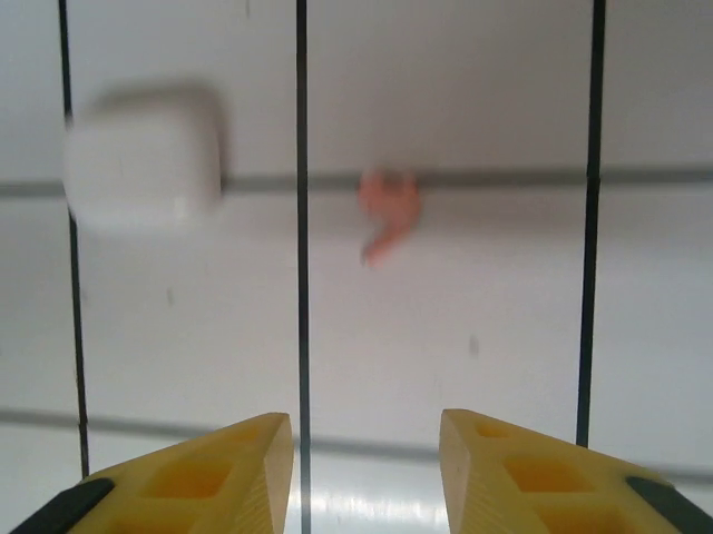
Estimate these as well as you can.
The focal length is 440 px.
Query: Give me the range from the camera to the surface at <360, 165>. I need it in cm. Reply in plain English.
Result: The estimated depth of the surface at <360, 165> from the camera is 15.8 cm.
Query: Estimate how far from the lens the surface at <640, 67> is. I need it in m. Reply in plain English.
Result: Seen from the camera, the surface at <640, 67> lies at a depth of 0.139 m.
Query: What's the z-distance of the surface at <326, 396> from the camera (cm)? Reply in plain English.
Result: From the viewpoint of this photo, the surface at <326, 396> is 16.7 cm away.
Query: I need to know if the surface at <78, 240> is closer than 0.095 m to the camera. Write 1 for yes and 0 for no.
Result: 0
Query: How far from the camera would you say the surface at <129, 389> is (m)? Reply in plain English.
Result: Seen from the camera, the surface at <129, 389> lies at a depth of 0.183 m.
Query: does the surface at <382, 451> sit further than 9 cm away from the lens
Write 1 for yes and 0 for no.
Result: 1
